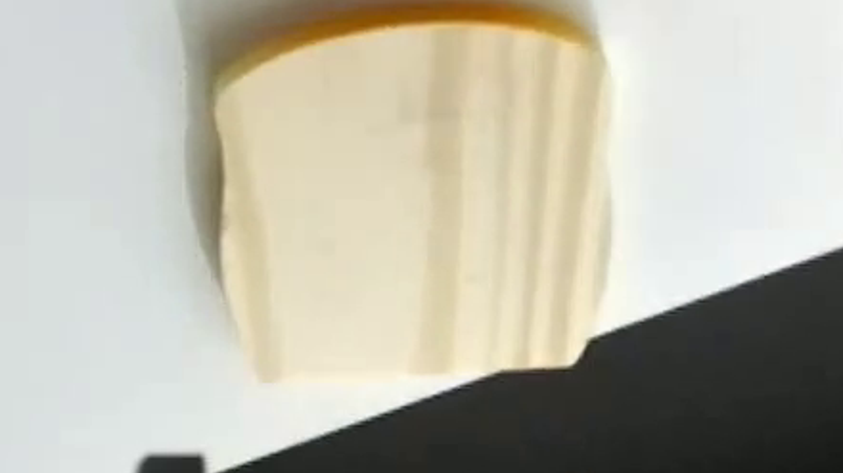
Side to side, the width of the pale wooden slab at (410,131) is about 6.3 cm.
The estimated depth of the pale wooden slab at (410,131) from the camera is 22.1 cm.
